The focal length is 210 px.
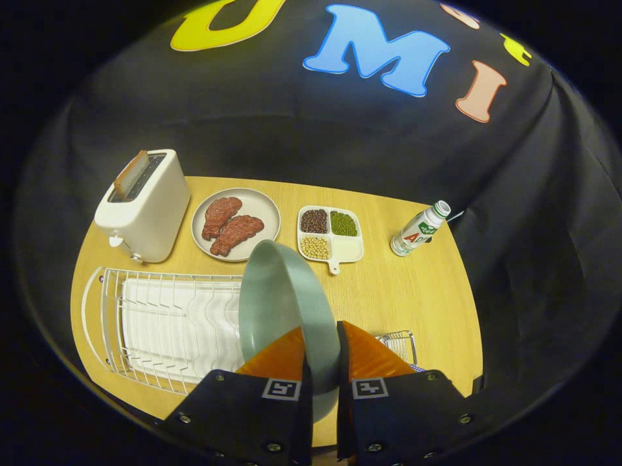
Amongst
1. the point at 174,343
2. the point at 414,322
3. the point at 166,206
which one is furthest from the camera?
the point at 414,322

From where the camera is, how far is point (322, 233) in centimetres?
48.7

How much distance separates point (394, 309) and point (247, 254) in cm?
35.2

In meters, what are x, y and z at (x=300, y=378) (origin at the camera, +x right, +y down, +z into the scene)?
(-0.006, 0.073, 0.072)

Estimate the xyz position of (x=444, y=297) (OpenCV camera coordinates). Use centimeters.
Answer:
(35.4, 19.6, 46.0)

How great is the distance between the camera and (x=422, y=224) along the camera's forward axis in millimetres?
411

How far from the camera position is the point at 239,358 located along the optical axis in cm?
30.0

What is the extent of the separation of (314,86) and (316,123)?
0.422ft

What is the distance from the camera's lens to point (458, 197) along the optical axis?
2.595ft

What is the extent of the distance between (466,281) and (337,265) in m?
0.426

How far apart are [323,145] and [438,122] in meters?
0.377

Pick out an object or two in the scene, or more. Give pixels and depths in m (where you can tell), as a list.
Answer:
- pale green plate [281,305]
- small wire basket [400,343]
- small bottle [419,230]: 0.422 m
- white wire dish rack [168,327]
- wooden table [402,291]: 0.454 m
- white toaster [144,206]

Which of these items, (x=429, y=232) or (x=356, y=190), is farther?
(x=356, y=190)

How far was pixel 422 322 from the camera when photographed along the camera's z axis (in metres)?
0.407

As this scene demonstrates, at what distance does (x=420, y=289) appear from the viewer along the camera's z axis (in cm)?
46.5

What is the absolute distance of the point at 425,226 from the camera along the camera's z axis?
0.407m

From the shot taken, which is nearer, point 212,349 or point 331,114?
point 212,349

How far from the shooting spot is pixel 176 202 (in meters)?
0.396
